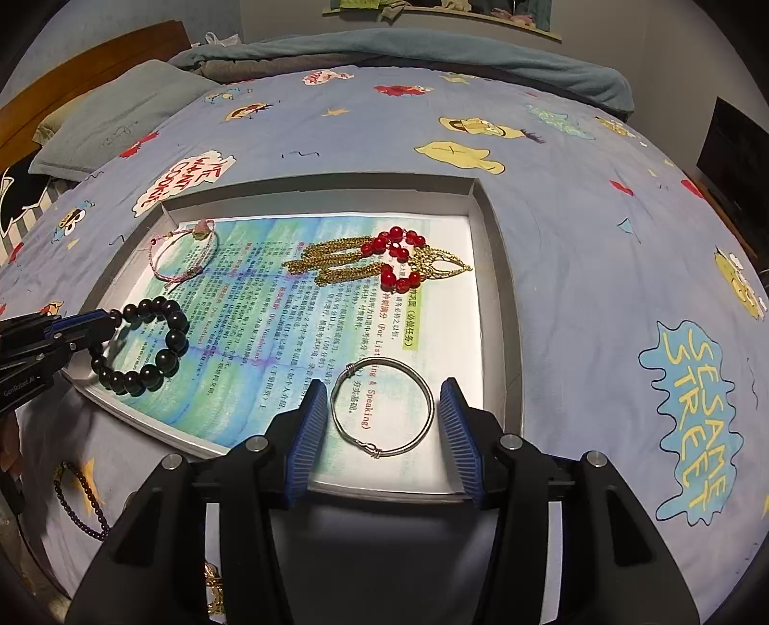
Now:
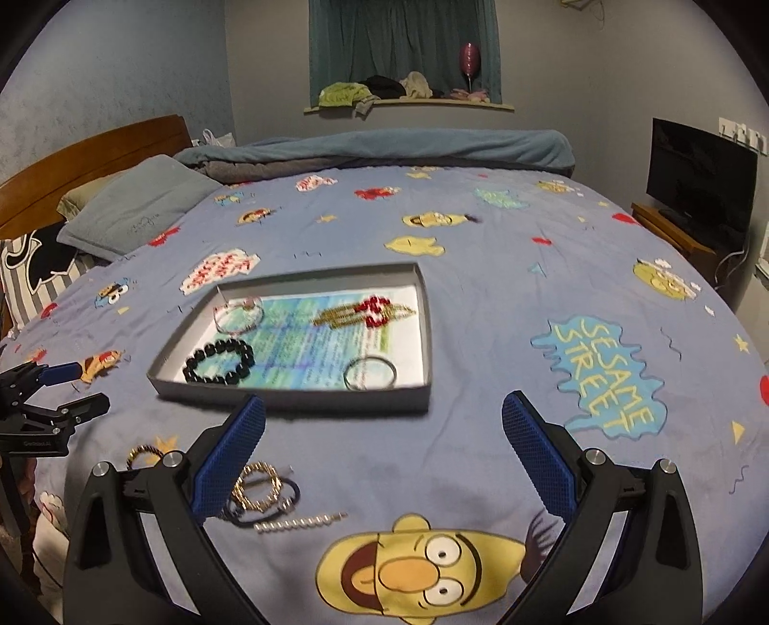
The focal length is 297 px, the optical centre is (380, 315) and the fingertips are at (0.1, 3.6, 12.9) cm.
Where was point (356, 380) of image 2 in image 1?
[355, 410]
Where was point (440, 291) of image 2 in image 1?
[507, 232]
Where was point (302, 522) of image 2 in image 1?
out of view
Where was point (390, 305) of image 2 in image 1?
[424, 248]
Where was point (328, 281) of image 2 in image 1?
[323, 194]
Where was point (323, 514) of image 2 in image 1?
out of view
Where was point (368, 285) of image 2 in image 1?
[388, 207]
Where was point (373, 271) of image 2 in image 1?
[399, 185]
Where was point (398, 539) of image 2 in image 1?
out of view
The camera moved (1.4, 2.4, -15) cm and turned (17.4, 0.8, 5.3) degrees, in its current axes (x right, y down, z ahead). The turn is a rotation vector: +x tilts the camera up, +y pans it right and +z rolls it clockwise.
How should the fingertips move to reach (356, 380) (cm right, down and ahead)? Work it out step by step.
Same point in image 1: (355, 410)
Lens distortion: small
Without the rotation = (355, 410) rotated by (-17.4, -0.8, -5.3) degrees = (361, 527)
Parallax in y = 527 − 380 = 147 px
Pixels from centre = 527 − 315 = 212 px
Depth = (focal length × move down − pixels from centre × move ahead) / parallax = (297 × 2.4 − 212 × (-15)) / 147 = (712.8 − (-3180)) / 147 = 3892.8 / 147 = 26.5 cm
Right of the camera ≈ -2.1 cm
Down from the camera ≈ 6.0 cm
From the fingertips = (right, down, depth) − fingertips = (-2.1, 6.0, 26.5) − (0.1, 3.6, 12.9) = (-2.2, 2.4, 13.6) cm
Would the fingertips close on that exact spot? no
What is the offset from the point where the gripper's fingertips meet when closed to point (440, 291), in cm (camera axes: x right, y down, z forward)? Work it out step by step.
Same point in image 1: (507, 232)
Lens distortion: too large to triangulate
Depth by eye ≈ 36.2 cm
Right of the camera ≈ 7.5 cm
Down from the camera ≈ -3.0 cm
From the fingertips = (right, down, depth) − fingertips = (7.5, -3.0, 36.2) − (0.1, 3.6, 12.9) = (7.4, -6.6, 23.3) cm
Would the fingertips close on that exact spot? no
